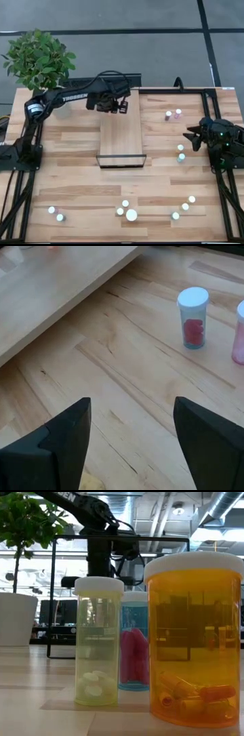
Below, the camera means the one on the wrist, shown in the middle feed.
1. Quick one: is the teal bottle near (194, 317) leftward of the tool tip? (Y/N)
N
